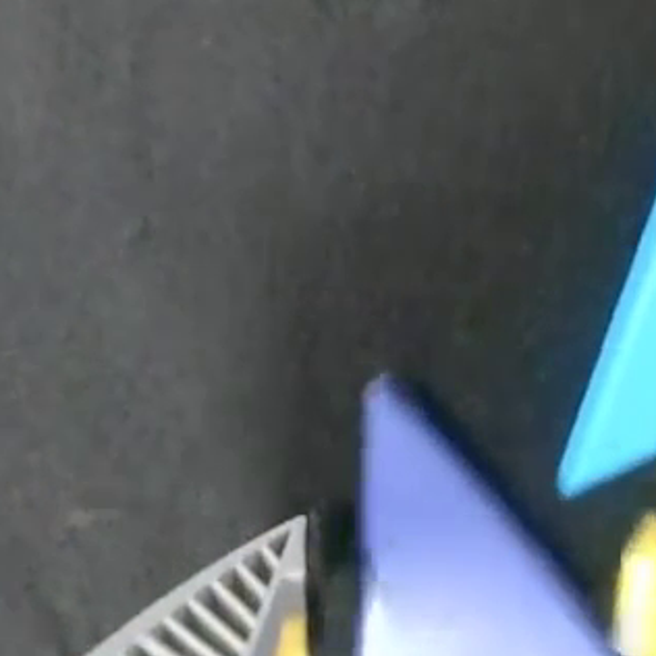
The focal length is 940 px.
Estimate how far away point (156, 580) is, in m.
0.132
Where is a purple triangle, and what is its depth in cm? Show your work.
Location: (482, 654)
Endpoints: (363, 617), (597, 627)
Size in the image = sqrt((597 - 363)^2 + (627 - 617)^2) = 234 px
True size: about 3.1 cm
Depth = focal length * true size / size in the image = 940 * 3.1 / 234 = 12.5 cm
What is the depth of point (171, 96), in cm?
11.5
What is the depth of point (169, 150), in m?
0.116
